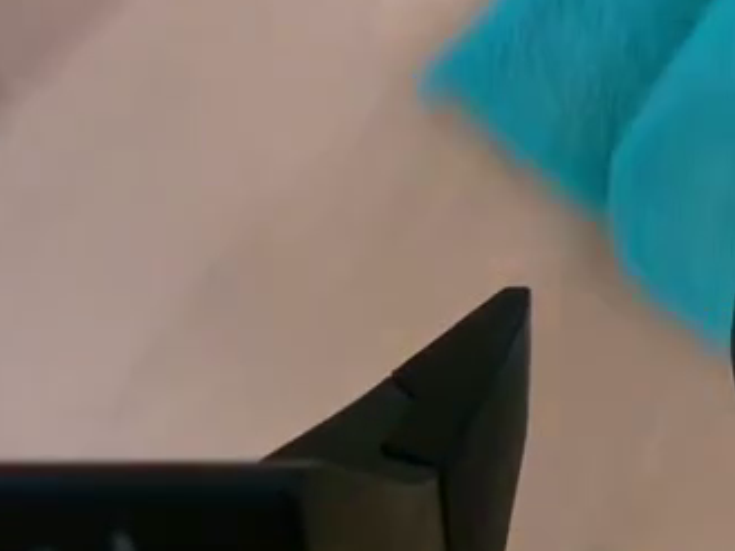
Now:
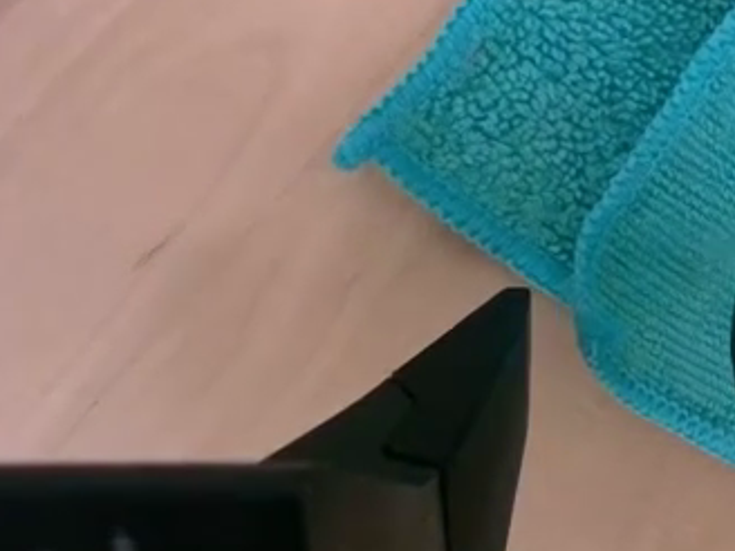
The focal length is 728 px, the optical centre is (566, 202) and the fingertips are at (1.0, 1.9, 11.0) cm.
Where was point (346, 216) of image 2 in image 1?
[424, 137]
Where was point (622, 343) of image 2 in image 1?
[648, 249]
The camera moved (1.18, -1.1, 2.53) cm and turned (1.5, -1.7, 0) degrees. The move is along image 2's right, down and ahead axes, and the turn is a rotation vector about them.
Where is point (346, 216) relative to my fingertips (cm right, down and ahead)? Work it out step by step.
Match in image 1: (424, 137)
Lens distortion: small
Without the rotation = (424, 137) rotated by (-1.5, 1.7, 0) degrees = (447, 156)
Parallax in x = 447 − 346 = 101 px
Pixels from centre = 447 − 566 = -119 px
Depth = (focal length × move right − pixels from centre × move ahead) / parallax = (728 × 1.18 − (-119) × 2.53) / 101 = (859.04 − (-301.07)) / 101 = 1160.11 / 101 = 11.5 cm
Right of the camera = (x − centre x) × depth / focal length = (346 − 566) × 11.5 / 728 = -3.5 cm
Down from the camera = (y − centre y) × depth / focal length = (216 − 202) × 11.5 / 728 = 0.2 cm
Offset = (right, down, depth) − fingertips = (-3.5, 0.2, 11.5) − (1.0, 1.9, 11.0) = (-4.5, -1.7, 0.5) cm
Between the fingers? maybe
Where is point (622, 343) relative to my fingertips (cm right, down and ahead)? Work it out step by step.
Match in image 1: (648, 249)
Lens distortion: small
Without the rotation = (648, 249) rotated by (-1.5, 1.7, 0) degrees = (670, 268)
Parallax in y = 268 − 343 = -75 px
Pixels from centre = 268 − 202 = 66 px
Depth = (focal length × move down − pixels from centre × move ahead) / parallax = (728 × (-1.1) − 66 × 2.53) / (-75) = (-800.8 − 166.98) / (-75) = -967.78 / (-75) = 12.9 cm
Right of the camera = (x − centre x) × depth / focal length = (622 − 566) × 12.9 / 728 = 1.0 cm
Down from the camera = (y − centre y) × depth / focal length = (343 − 202) × 12.9 / 728 = 2.5 cm
Offset = (right, down, depth) − fingertips = (1.0, 2.5, 12.9) − (1.0, 1.9, 11.0) = (0.0, 0.6, 1.9) cm
Between the fingers? no
